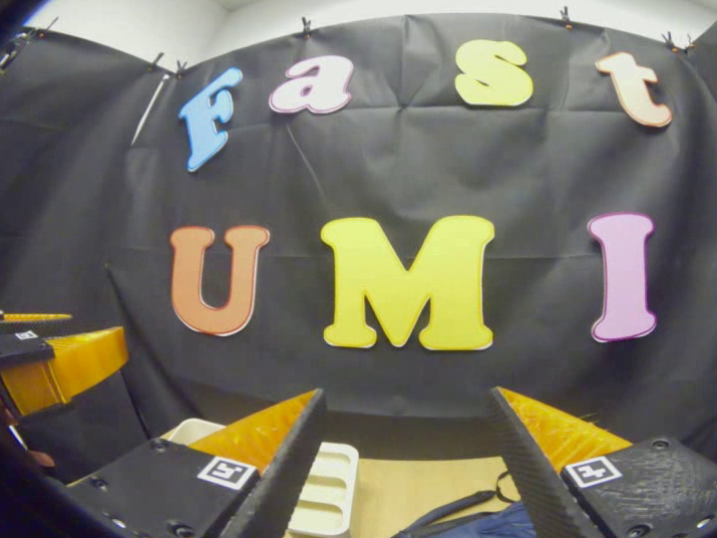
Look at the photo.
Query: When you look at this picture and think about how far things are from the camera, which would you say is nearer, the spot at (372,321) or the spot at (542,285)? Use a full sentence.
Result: In the depth comparison of the spot at (372,321) and the spot at (542,285), the closer one is the spot at (542,285).
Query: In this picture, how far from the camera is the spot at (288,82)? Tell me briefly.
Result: From the lens, the spot at (288,82) is about 0.737m away.
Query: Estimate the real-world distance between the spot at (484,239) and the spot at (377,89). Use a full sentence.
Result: The segment joining the spot at (484,239) and the spot at (377,89) has a length of 0.473m.
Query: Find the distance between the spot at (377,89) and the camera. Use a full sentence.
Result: Seen from the camera, the spot at (377,89) lies at a depth of 0.680m.
